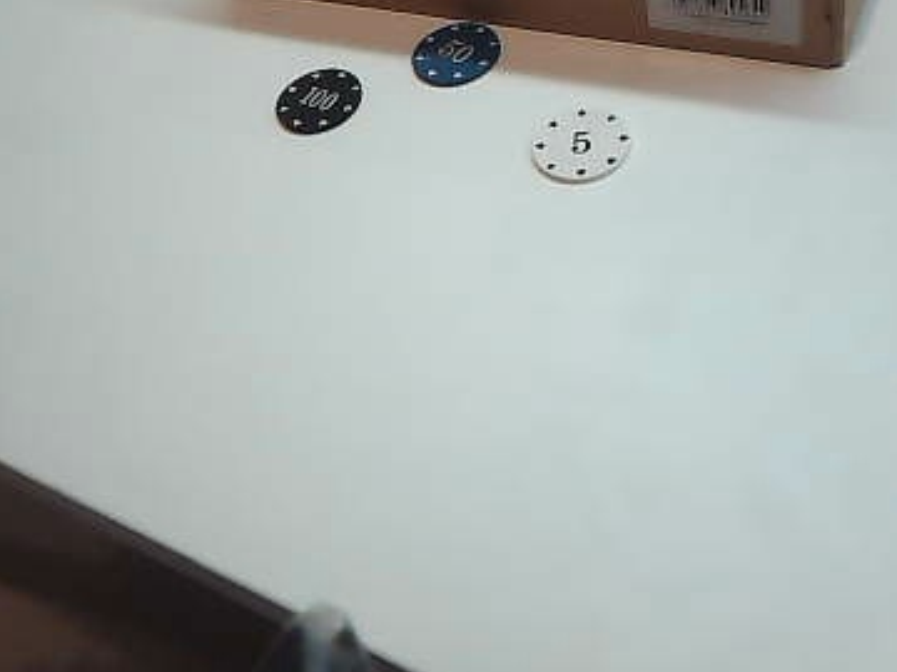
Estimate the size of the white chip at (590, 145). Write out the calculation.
True size ≈ 3.9 cm
Edges: (531, 145), (631, 145)
Apparent size = 631 - 531 = 100 px
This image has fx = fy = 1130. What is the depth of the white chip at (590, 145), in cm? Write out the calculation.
Depth = focal length * true size / apparent size = 1130 * 3.9 / 100 = 44.1 cm
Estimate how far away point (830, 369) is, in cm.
34.9
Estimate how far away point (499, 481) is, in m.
0.349
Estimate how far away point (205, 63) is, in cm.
53.0
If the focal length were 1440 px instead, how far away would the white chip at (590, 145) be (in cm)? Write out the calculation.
Depth = focal length * true size / apparent size = 1440 * 3.9 / 100 = 56.2 cm
